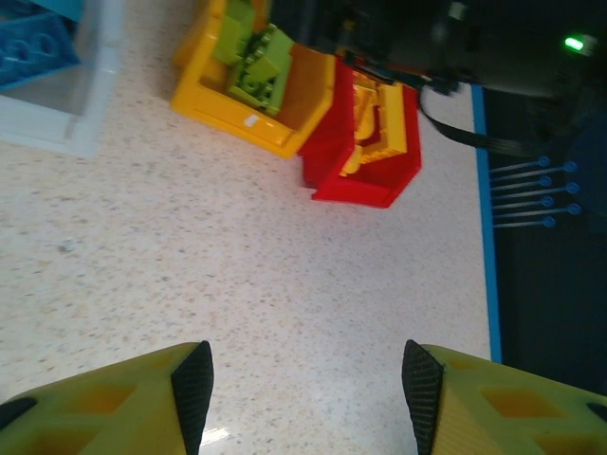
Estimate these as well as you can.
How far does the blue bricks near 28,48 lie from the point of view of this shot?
It's about 0.224 m away.
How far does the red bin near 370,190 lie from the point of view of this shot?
It's about 0.406 m away.
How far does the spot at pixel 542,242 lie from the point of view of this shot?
It's about 0.658 m away.
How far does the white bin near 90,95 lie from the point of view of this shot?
It's about 0.216 m away.
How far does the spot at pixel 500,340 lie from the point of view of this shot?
It's about 0.700 m away.
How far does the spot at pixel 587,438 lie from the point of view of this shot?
It's about 0.054 m away.
